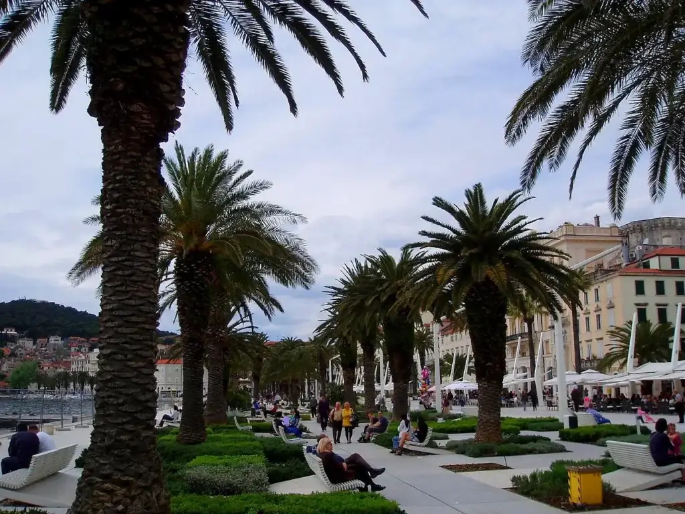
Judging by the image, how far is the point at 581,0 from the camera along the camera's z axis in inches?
443

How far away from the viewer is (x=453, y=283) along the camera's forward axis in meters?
20.9

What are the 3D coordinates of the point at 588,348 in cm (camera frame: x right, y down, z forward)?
(2595, 964, 7250)

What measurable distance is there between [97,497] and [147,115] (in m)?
4.37

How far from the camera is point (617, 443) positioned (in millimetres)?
11891

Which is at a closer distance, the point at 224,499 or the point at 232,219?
the point at 224,499

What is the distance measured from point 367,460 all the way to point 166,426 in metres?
14.3

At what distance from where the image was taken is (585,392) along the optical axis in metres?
60.8

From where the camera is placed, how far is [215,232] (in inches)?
782

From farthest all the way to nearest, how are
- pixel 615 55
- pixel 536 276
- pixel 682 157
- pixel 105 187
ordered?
pixel 536 276, pixel 682 157, pixel 615 55, pixel 105 187

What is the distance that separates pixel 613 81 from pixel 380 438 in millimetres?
14658

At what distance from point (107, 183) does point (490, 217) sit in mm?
13832

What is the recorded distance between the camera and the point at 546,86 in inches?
530

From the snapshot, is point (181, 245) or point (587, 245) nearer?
point (181, 245)

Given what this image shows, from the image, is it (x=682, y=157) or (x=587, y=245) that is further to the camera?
(x=587, y=245)

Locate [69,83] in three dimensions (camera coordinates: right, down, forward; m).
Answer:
(-5.62, -3.58, 14.16)

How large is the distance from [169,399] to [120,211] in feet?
214

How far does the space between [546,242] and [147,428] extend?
68122 millimetres

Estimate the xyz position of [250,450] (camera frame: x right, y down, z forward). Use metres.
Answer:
(-2.10, 4.42, 15.67)

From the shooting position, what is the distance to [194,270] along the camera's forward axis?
19.3m

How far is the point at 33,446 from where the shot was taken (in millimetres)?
11539

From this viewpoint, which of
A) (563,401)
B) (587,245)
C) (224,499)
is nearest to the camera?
(224,499)

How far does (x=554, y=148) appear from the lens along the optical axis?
15.6 metres
